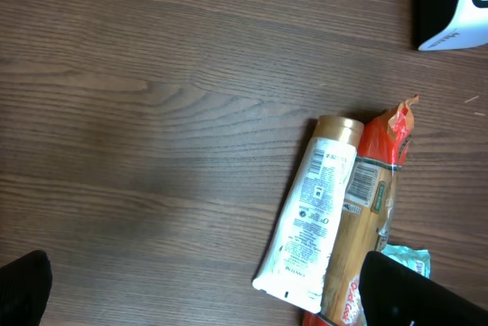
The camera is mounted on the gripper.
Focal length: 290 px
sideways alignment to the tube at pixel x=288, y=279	9.9 centimetres to the right
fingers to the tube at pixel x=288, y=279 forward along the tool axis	16.8 centimetres
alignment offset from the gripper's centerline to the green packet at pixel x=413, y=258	26.0 centimetres to the right; 18.8 centimetres down
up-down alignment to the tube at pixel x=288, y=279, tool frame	18.9 centimetres down
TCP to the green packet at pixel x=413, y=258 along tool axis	19.8 centimetres
